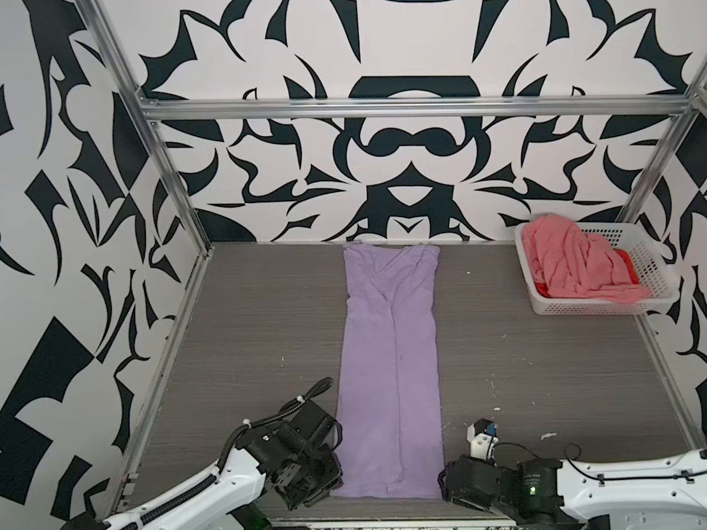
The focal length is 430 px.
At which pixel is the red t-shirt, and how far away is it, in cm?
(633, 273), 109.3 cm
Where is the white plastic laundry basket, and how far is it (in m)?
(652, 272), 1.077 m
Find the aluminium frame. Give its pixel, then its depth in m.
(683, 104), 0.946 m
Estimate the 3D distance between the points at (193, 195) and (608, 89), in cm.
103.9
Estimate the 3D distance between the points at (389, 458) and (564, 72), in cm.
87.6
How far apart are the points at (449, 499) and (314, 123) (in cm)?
83.3
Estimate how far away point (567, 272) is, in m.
1.077
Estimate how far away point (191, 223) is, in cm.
118.8
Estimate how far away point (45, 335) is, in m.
0.707
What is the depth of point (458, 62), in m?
0.899
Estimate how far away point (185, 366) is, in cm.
103.6
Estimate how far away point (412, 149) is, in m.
1.058
